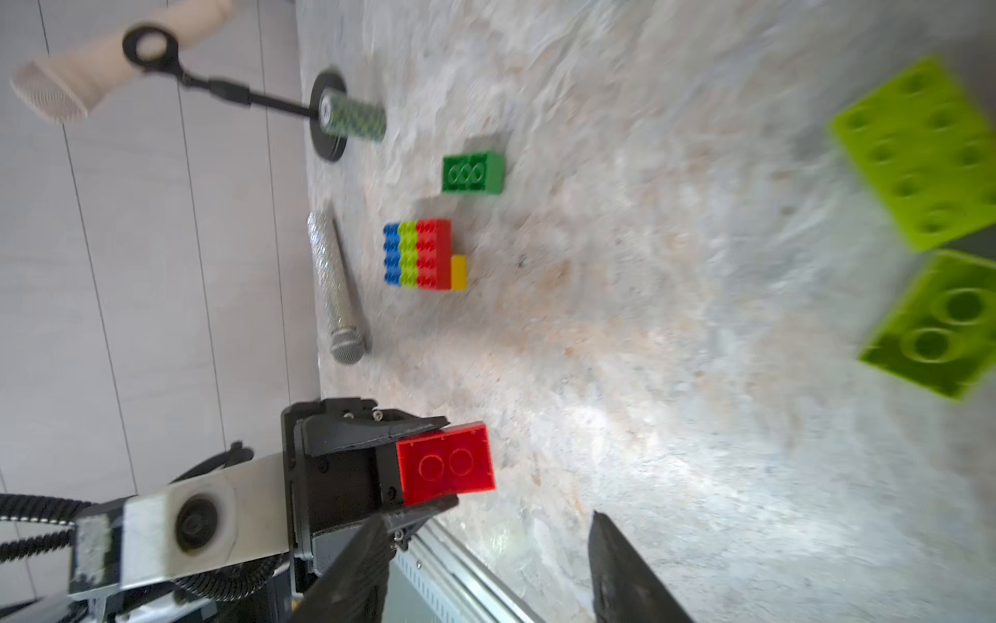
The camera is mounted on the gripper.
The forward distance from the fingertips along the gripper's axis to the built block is 29cm.
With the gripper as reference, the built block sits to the left.
